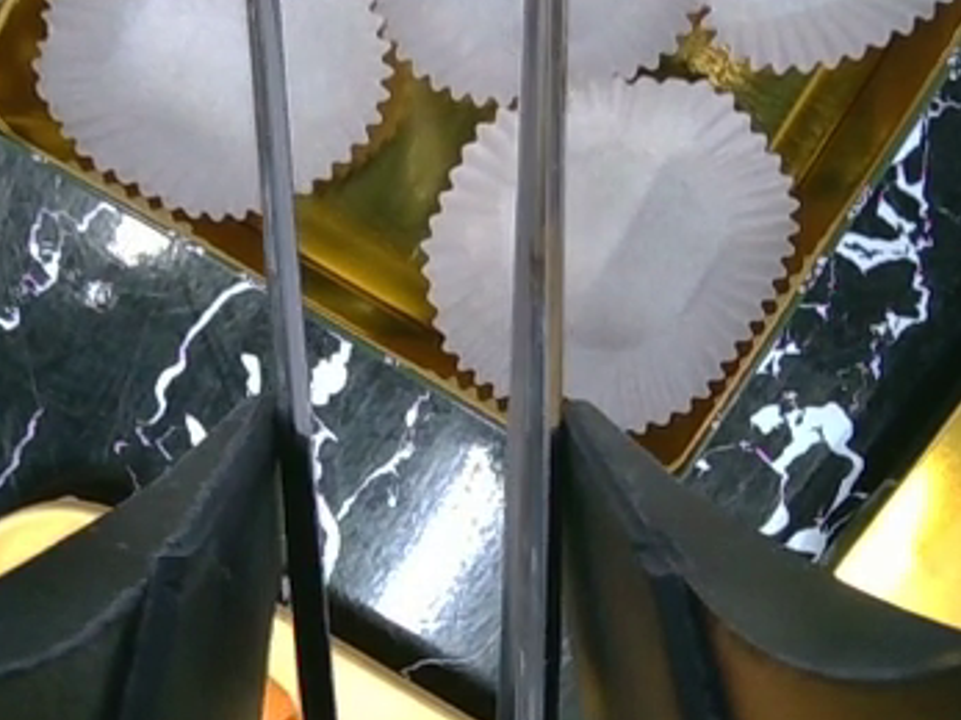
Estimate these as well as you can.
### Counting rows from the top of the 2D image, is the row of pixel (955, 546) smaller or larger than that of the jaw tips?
The row number is larger for pixel (955, 546).

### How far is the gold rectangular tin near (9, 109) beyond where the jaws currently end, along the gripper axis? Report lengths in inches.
3.6in from the fingertips.

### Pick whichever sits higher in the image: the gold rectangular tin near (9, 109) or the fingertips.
The gold rectangular tin near (9, 109) is higher in the image.

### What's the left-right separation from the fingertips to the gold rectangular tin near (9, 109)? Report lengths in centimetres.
Around 8.6cm left.

